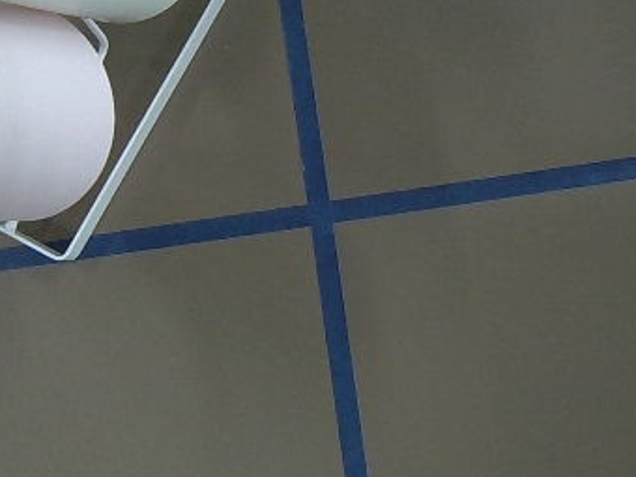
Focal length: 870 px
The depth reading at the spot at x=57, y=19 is 29.4 cm.
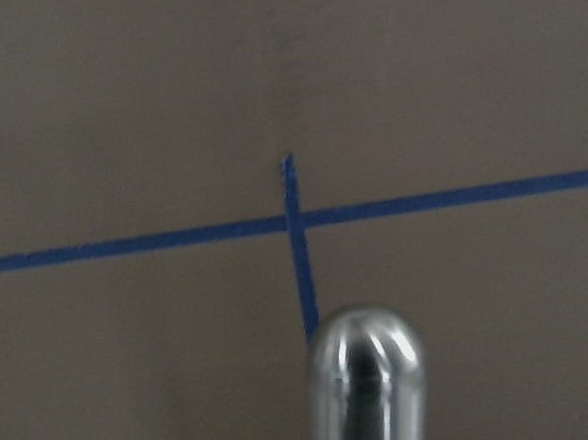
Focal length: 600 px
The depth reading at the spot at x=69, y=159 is 37.4 cm.
